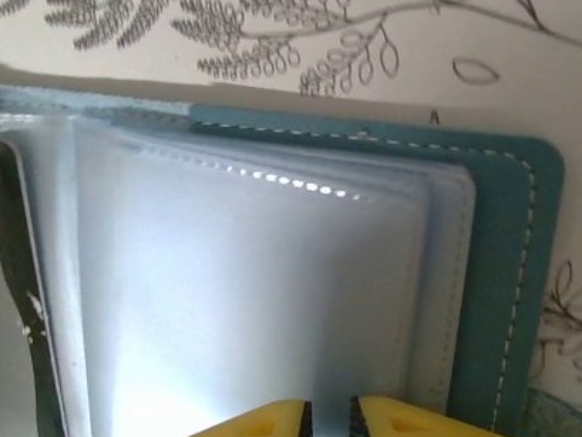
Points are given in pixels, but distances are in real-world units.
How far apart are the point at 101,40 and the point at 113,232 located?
0.034 metres

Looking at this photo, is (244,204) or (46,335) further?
(46,335)

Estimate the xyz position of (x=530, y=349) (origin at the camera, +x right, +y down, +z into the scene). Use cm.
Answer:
(3.7, 2.0, 8.4)

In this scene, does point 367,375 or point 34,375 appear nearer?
point 367,375

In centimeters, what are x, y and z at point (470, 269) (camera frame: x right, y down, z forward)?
(2.7, 0.8, 8.2)

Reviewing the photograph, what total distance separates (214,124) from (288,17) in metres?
0.022

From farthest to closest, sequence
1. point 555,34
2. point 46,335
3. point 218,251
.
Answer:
point 46,335 → point 218,251 → point 555,34

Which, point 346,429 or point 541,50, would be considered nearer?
point 541,50

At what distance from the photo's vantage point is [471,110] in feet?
0.258

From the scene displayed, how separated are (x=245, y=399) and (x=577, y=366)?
5.6 cm

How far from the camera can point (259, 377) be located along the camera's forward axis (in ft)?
0.322

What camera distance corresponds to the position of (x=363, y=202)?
3.20 inches

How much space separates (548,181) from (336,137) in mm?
32

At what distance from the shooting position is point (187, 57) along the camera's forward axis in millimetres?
94

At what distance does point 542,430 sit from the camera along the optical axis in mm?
88

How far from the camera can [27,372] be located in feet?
0.398

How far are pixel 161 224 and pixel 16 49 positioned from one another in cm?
4.6

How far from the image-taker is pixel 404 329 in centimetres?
8.6

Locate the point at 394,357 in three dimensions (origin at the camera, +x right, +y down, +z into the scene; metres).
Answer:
(0.017, 0.022, 0.088)

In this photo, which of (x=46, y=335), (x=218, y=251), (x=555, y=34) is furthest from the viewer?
(x=46, y=335)

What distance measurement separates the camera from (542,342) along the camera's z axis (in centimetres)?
8.5

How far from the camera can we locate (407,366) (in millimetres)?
88
